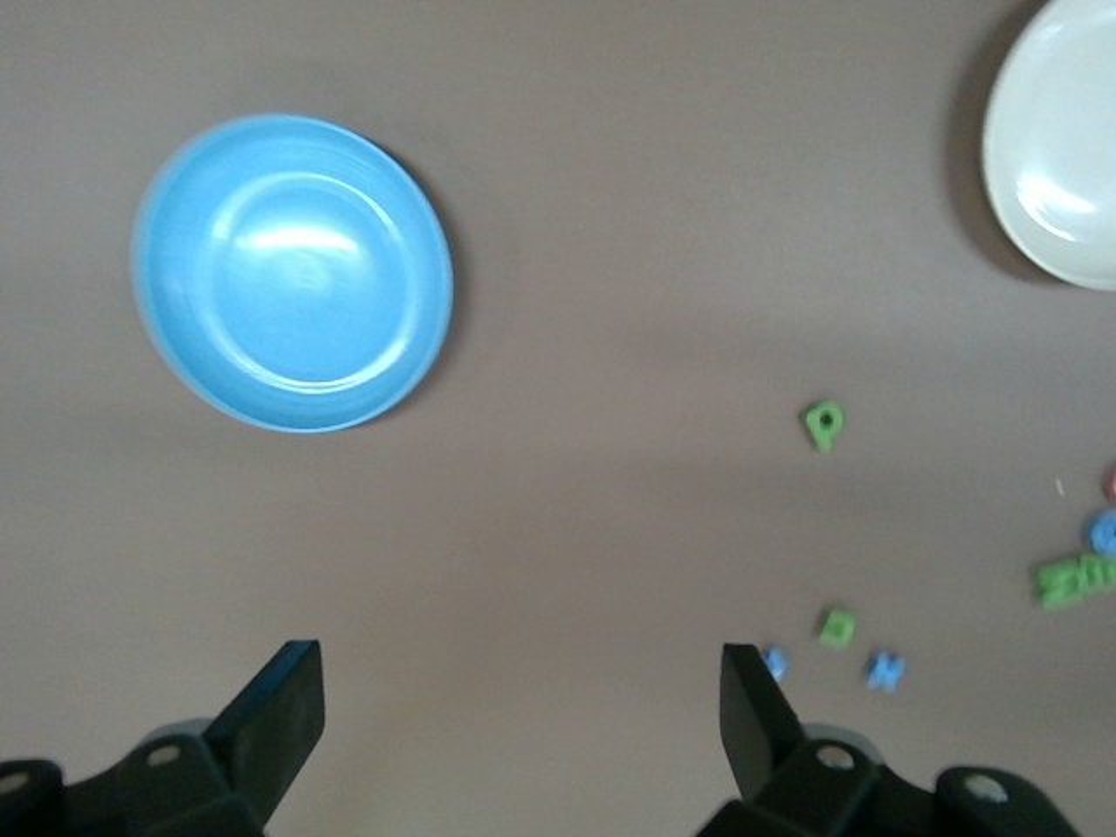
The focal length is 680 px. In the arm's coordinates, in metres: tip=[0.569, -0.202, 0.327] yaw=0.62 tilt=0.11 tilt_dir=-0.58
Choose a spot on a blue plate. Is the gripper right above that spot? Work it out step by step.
Blue plate: pixel (292, 271)
Going straight down, the gripper lands at: (530, 425)
Error right in the image ≈ -0.156 m
Error up in the image ≈ 0.112 m
Image right, in the arm's axes = (cos(yaw), sin(yaw)) = (cos(0.62), sin(0.62)) = (0.814, 0.581)
Image up, in the arm's axes = (-sin(yaw), cos(yaw)) = (-0.581, 0.814)
Move = error right × image right + error up × image up = -0.156 × (0.814, 0.581) + 0.112 × (-0.581, 0.814) = (-0.192, 0.001) m
Goal = tip + move = (0.569, -0.202) + (-0.192, 0.001) = (0.377, -0.201) m
Distance to move = √((-0.192)² + 0.001²) = 0.192 m
Lined up (within 0.02 m)? 0.192 ≥ 0.02, so no
